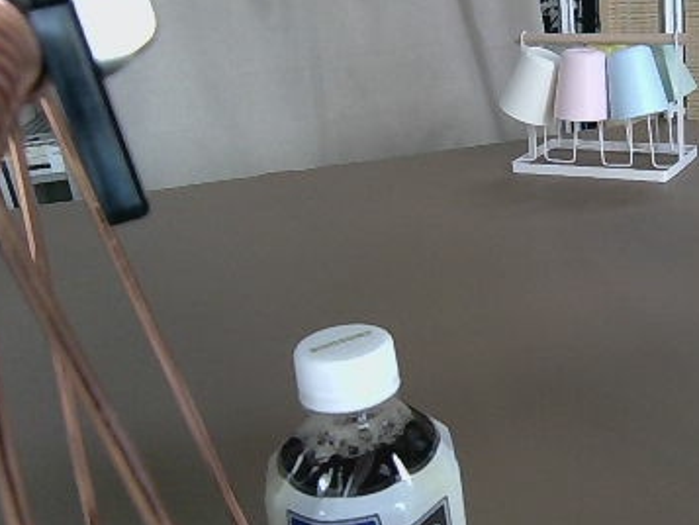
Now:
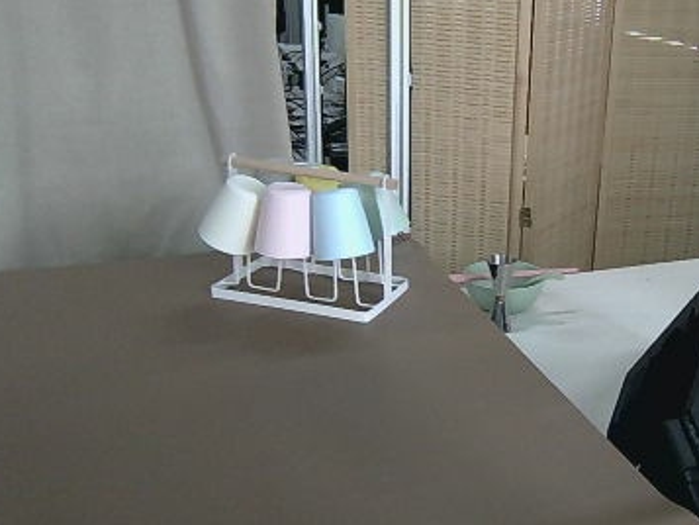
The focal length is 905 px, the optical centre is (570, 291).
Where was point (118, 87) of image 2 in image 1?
[393, 17]
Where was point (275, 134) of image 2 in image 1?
hidden
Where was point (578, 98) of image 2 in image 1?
out of view
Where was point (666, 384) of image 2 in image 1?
out of view
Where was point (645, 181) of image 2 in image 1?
out of view
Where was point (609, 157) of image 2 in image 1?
out of view
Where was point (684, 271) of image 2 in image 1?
out of view
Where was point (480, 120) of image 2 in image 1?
out of view
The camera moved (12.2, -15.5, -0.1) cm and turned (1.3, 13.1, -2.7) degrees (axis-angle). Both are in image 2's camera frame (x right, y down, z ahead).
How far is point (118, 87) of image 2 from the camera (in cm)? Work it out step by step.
In image 1: (393, 17)
Lens distortion: small
With the camera's turn undone = (393, 17) rotated by (-1.3, -13.1, 2.7) degrees = (180, 6)
Parallax in y = 6 - 87 = -81 px
Pixels from centre = 6 - 291 = -285 px
Depth = (focal length · move down - pixels from centre · move ahead) / parallax = (905 · (-15.5) - (-285) · (-0.1)) / (-81) = (-14027.5 - 28.5) / (-81) = -14056 / (-81) = 173.5 cm
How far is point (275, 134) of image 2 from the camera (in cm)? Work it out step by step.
In image 1: hidden, so can't triangulate
Estimated depth ≈ 188.9 cm
